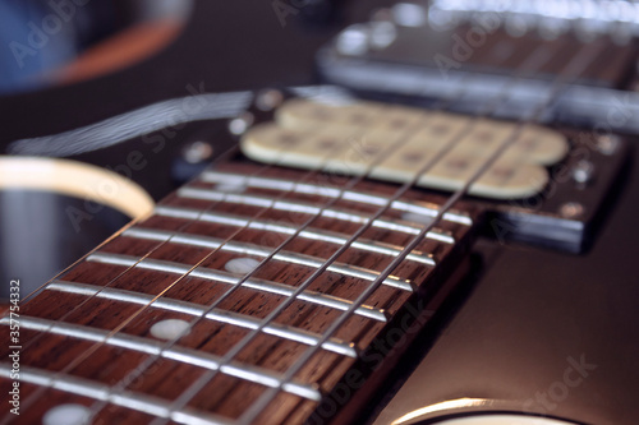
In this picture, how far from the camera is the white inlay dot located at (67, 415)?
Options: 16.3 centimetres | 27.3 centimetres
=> 16.3 centimetres
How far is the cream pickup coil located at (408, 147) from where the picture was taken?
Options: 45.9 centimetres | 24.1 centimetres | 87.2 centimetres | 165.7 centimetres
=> 24.1 centimetres
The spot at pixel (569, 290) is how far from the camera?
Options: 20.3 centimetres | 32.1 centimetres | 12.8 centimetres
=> 20.3 centimetres
